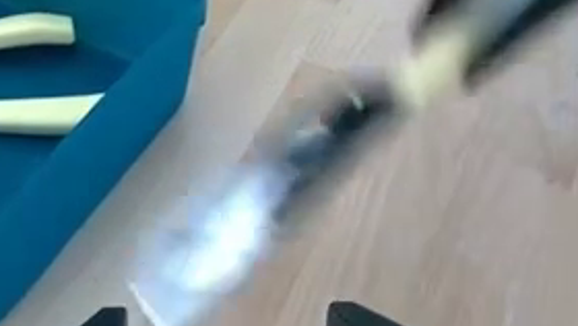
### Depth of point (269, 215) from the viewer (millimetres)? Reply in plain English.
297 mm, roughly.

### How far back is point (570, 42) relative to point (31, 83), as seen by the camera (millimetres)? Reply in plain English.
Looks like 70 mm.

### camera to point (95, 230) distance pls
(in millimetres) Reply in plain English.
Close to 280 mm.

### Point (15, 221) and point (238, 3): how much farther off is the second one (millimetres)? Reply in plain English.
Around 165 mm deeper.

